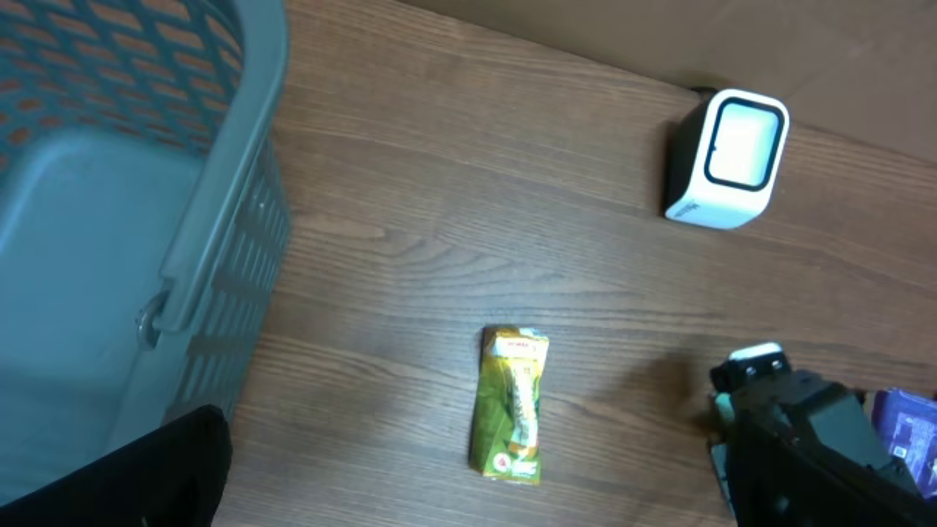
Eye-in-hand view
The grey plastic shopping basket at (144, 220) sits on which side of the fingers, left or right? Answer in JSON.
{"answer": "left"}
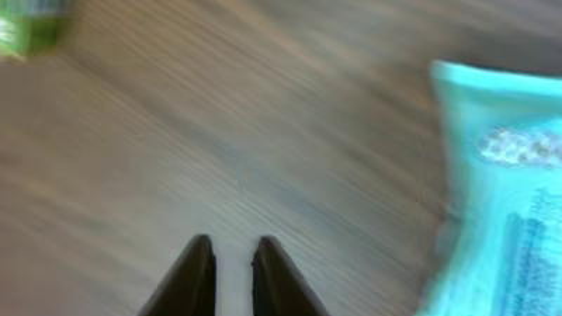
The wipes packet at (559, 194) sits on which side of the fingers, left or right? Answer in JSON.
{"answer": "right"}
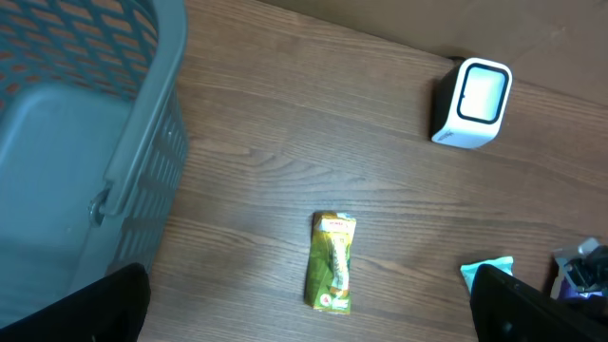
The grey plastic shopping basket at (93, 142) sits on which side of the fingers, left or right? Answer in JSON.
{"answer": "left"}
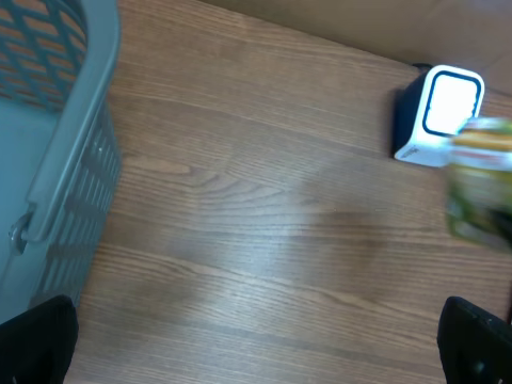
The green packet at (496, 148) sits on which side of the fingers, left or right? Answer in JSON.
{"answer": "right"}
